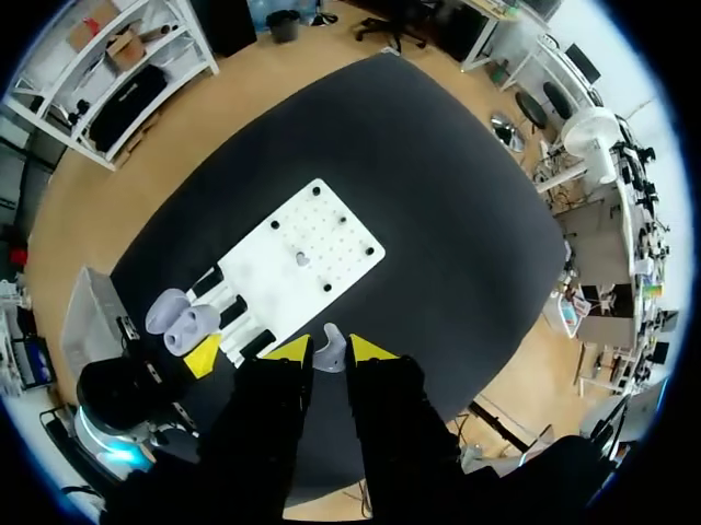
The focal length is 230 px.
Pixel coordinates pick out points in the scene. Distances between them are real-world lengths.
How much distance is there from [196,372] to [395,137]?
438 millimetres

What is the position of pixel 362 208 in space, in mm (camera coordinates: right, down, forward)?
(38, -72, 352)

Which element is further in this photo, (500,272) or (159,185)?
(159,185)

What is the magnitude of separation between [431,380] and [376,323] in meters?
0.15

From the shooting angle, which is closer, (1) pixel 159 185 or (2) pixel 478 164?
(2) pixel 478 164

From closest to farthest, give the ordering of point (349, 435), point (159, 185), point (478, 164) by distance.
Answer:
point (349, 435), point (478, 164), point (159, 185)

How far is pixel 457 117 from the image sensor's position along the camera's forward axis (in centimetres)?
38.0

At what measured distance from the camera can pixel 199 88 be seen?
1186 mm

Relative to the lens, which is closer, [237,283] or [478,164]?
[237,283]

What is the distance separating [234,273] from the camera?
0.33 meters

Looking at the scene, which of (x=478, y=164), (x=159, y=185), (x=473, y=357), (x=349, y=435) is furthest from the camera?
(x=159, y=185)

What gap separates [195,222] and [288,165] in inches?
7.40

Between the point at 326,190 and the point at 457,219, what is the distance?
0.22m

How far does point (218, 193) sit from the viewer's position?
350 mm

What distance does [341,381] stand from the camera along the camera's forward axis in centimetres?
32.4

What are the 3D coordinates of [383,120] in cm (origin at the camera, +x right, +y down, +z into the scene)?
(8.6, -24.8, 37.1)

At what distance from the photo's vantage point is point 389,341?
1.091ft

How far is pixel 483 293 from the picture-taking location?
34.4 centimetres

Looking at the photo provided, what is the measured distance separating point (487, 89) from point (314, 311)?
87.83 inches

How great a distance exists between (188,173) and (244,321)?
4.026 ft

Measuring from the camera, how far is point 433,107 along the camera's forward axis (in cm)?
38.0

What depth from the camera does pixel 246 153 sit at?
1.176 feet

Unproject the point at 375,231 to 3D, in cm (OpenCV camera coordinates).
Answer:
(5.7, -3.6, 34.9)
